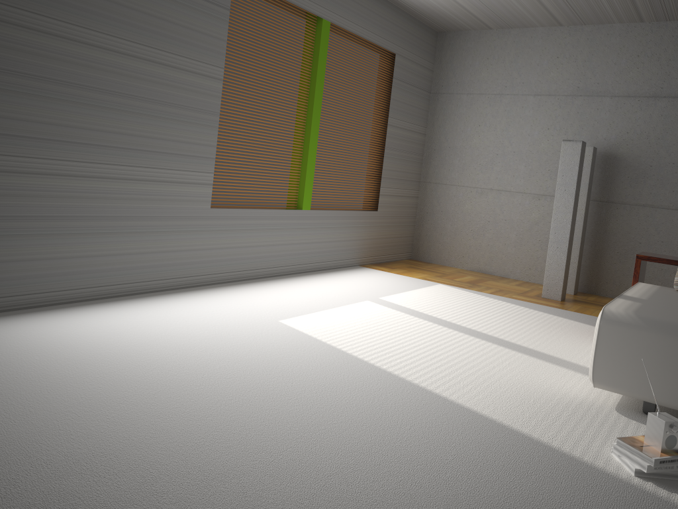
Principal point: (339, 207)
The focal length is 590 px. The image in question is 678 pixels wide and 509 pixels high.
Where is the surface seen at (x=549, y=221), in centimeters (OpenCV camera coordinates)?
(257, 17, 715)

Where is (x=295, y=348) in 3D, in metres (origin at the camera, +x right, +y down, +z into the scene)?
(-0.26, 0.85, 3.52)

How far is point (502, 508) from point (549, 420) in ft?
3.12

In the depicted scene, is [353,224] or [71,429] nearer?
[71,429]

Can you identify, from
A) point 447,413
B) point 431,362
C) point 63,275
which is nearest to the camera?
point 447,413

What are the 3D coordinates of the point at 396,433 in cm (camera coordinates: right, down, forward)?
(25, 96, 250)

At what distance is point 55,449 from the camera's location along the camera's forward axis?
206cm

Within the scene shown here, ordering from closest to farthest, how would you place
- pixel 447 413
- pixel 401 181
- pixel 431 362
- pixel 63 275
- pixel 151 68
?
pixel 447 413
pixel 431 362
pixel 63 275
pixel 151 68
pixel 401 181

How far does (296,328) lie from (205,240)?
4.51ft

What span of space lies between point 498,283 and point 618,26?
3.27m

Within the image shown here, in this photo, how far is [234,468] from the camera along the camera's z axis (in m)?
2.07

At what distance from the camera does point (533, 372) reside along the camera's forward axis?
3574 millimetres

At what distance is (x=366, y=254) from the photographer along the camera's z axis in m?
7.15

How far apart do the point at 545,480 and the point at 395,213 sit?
549 centimetres

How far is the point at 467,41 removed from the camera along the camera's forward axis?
7766 millimetres

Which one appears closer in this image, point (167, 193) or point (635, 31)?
point (167, 193)

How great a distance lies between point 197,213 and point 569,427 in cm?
319

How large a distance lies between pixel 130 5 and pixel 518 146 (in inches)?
197

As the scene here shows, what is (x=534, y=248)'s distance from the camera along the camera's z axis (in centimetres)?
724

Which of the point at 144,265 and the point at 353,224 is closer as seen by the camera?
the point at 144,265

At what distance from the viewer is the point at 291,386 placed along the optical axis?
9.53 feet

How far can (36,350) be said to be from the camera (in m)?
3.01

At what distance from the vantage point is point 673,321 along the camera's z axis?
299 centimetres
